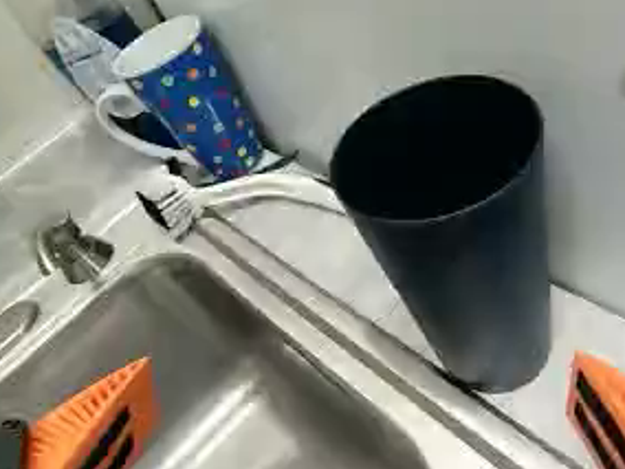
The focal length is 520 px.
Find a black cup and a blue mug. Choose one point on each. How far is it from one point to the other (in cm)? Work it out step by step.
Black cup: at (436, 170), depth ≈ 25.9 cm
Blue mug: at (172, 71), depth ≈ 43.7 cm
Gap across the image ≈ 22.4 cm
Depth gap = 43.7 - 25.9 = 17.8 cm
Straight-line distance = √(gap across the image² + depth gap²) = √(22.4² + 17.8²) = 28.6 cm
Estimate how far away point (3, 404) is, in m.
0.477
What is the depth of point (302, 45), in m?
0.367
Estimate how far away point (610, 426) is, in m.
0.148
